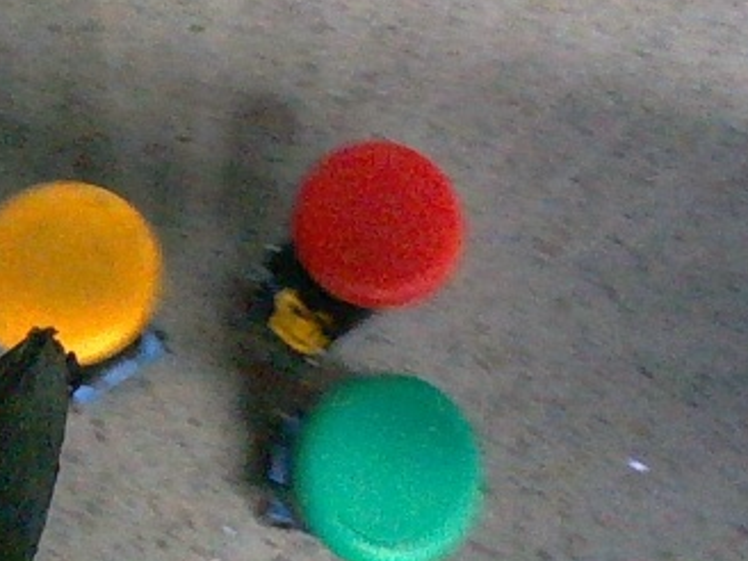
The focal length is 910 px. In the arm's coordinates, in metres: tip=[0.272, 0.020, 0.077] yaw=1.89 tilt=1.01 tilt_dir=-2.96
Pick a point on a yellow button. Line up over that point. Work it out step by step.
Yellow button: at (64, 258)
Where the gripper would land: (295, 472)
Offset right in the picture: about -0.047 m
Offset up in the picture: about 0.038 m
Picture right, in the arm's axes = (cos(yaw), sin(yaw)) = (cos(1.89), sin(1.89)) = (-0.314, 0.949)
Picture up, in the arm's axes = (-sin(yaw), cos(yaw)) = (-0.949, -0.314)
Move = offset right * picture right + offset up * picture up = -0.047 * (-0.314, 0.949) + 0.038 * (-0.949, -0.314) = (-0.021, -0.057) m
Target = tip + move = (0.272, 0.020) + (-0.021, -0.057) = (0.251, -0.037) m
Distance to move = sqrt((-0.021)^2 + (-0.057)^2) = 0.061 m
Already lined up (within 0.02 m)? 0.061 >= 0.02, so no
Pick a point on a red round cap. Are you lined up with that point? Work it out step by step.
Red round cap: at (379, 217)
Where the gripper would land: (295, 472)
Offset right in the picture: about 0.015 m
Offset up in the picture: about 0.051 m
Picture right, in the arm's axes = (cos(yaw), sin(yaw)) = (cos(1.89), sin(1.89)) = (-0.314, 0.949)
Picture up, in the arm's axes = (-sin(yaw), cos(yaw)) = (-0.949, -0.314)
Move = offset right * picture right + offset up * picture up = 0.015 * (-0.314, 0.949) + 0.051 * (-0.949, -0.314) = (-0.053, -0.002) m
Target = tip + move = (0.272, 0.020) + (-0.053, -0.002) = (0.219, 0.018) m
Distance to move = sqrt((-0.053)^2 + (-0.002)^2) = 0.053 m
Lined up (within 0.02 m)? 0.053 >= 0.02, so no
